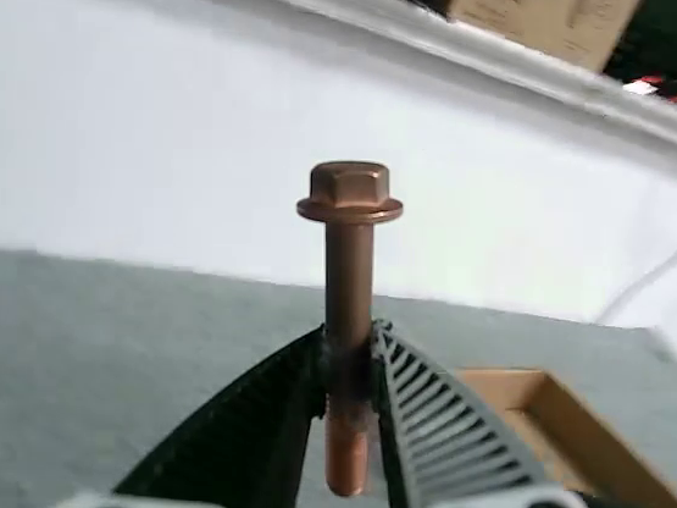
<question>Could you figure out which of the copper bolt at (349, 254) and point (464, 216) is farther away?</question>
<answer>point (464, 216)</answer>
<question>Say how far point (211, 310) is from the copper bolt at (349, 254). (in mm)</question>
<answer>351 millimeters</answer>
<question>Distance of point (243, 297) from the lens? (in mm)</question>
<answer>477 millimeters</answer>
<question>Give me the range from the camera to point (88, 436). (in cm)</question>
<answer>29.2 centimeters</answer>
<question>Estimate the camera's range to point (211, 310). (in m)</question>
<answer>0.442 meters</answer>
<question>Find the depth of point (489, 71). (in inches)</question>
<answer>18.9 inches</answer>
